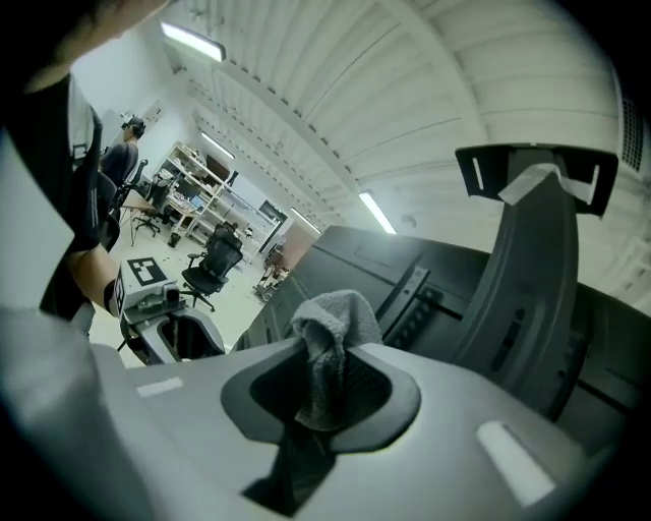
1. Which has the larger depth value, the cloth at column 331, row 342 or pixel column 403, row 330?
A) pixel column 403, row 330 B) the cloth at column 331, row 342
A
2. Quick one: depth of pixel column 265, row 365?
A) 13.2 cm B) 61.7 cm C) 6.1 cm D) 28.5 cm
C
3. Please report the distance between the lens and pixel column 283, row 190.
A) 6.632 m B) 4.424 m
B
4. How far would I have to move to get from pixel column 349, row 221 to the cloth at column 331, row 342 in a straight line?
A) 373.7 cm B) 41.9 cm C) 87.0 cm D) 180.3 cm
A
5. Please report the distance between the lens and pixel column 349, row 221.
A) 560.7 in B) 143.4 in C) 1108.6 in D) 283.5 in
B
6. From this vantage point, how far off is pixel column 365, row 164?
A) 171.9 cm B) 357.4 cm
A
